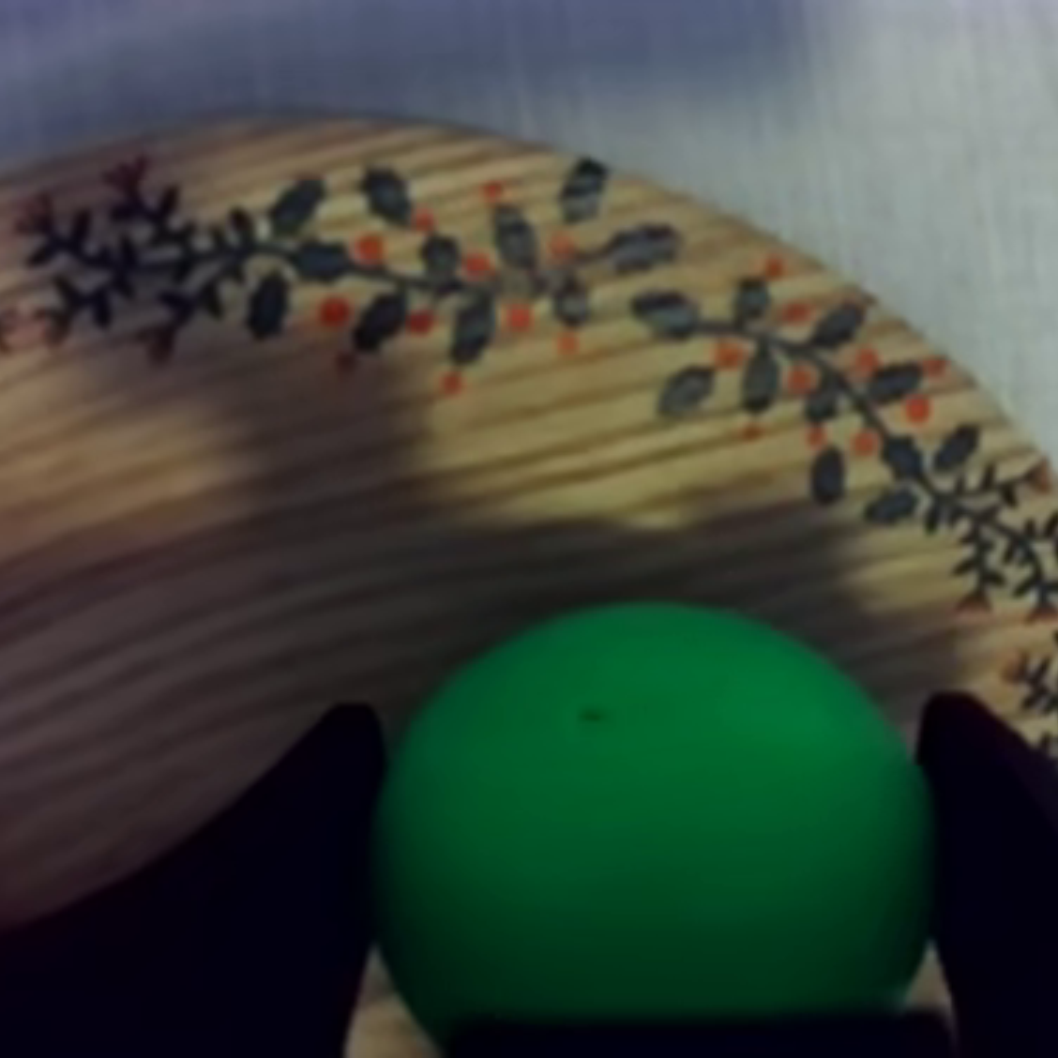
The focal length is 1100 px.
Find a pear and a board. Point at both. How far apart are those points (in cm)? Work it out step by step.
Pear: at (648, 820), depth ≈ 11.1 cm
Board: at (113, 564), depth ≈ 13.5 cm
Offset across the image ≈ 7.6 cm
Depth offset = 13.5 - 11.1 = 2.4 cm
Distance = √(offset across the image² + depth offset²) = √(7.6² + 2.4²) = 8.0 cm
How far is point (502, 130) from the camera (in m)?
0.141
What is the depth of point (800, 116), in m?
0.151
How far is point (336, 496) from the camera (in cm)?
13.9
